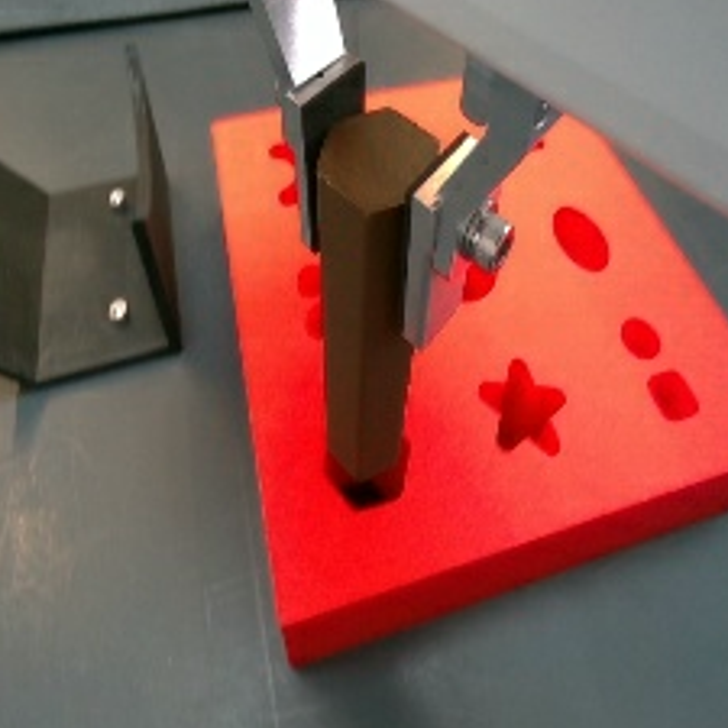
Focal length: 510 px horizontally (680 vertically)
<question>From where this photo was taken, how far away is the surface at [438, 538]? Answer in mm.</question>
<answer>189 mm.</answer>
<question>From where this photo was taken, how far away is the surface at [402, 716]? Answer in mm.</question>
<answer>204 mm.</answer>
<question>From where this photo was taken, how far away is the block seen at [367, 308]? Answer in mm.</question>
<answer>139 mm.</answer>
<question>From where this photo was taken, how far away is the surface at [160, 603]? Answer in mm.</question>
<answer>219 mm.</answer>
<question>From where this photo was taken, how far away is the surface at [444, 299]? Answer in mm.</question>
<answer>135 mm.</answer>
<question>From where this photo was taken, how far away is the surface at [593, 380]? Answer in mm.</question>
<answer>227 mm.</answer>
